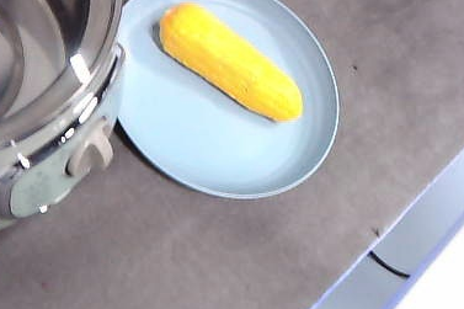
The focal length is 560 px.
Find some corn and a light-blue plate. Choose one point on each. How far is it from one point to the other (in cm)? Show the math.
Corn: pixel (195, 36), depth ≈ 44.8 cm
Light-blue plate: pixel (201, 138), depth ≈ 45.2 cm
Offset across the image ≈ 8.1 cm
Depth offset = 45.2 - 44.8 = 0.4 cm
Total distance = √(offset across the image² + depth offset²) = √(8.1² + 0.4²) = 8.1 cm
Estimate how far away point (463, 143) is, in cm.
53.6
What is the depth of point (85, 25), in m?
0.321
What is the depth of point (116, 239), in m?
0.412
